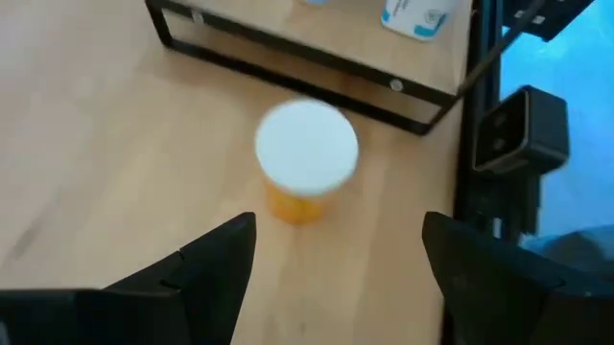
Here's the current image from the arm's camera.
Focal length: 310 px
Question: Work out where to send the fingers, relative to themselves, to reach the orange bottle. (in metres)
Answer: The move is 0.012 meters left, 0.015 meters up and 0.029 meters forward.

